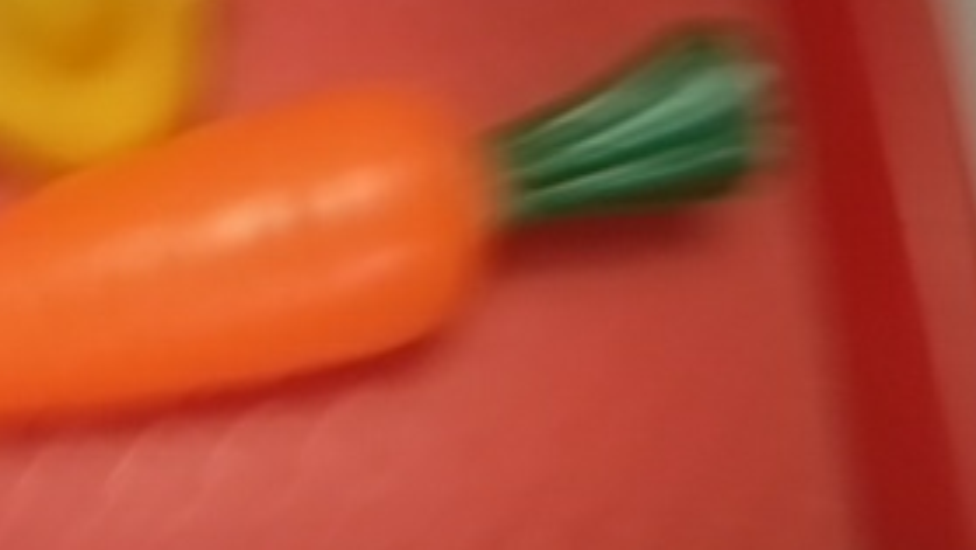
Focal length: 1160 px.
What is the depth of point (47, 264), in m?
0.129
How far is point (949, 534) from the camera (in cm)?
13.6
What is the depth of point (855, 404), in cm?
14.8
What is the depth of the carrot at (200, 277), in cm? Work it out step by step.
True span ≈ 2.8 cm
Edge pixels: (168, 146), (228, 387)
Span in pixels = √((228 − 168)² + (387 − 146)²) = 248 px
Depth = focal length × true span / span in pixels = 1160 × 2.8 / 248 = 13.1 cm
